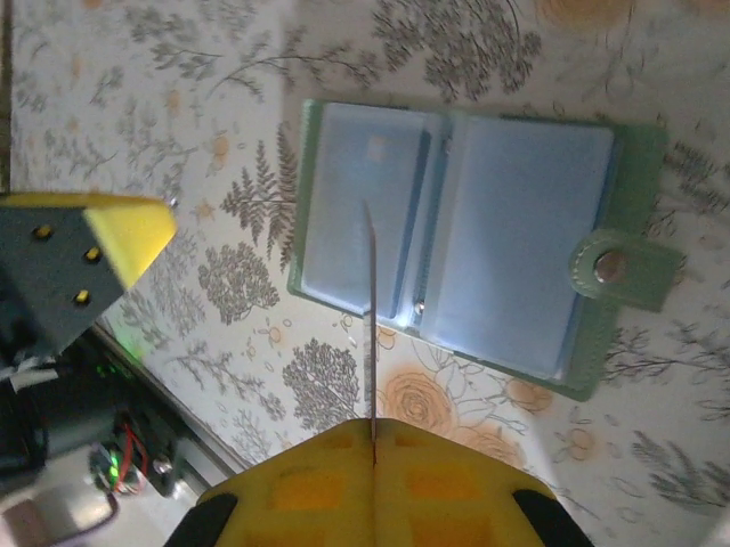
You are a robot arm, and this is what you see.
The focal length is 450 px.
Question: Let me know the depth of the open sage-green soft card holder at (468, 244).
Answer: 0.181 m

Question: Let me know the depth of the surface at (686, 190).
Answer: 0.149 m

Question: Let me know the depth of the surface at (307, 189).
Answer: 0.229 m

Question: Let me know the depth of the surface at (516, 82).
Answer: 0.176 m

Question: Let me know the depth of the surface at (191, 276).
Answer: 0.311 m

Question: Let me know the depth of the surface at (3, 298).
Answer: 0.163 m

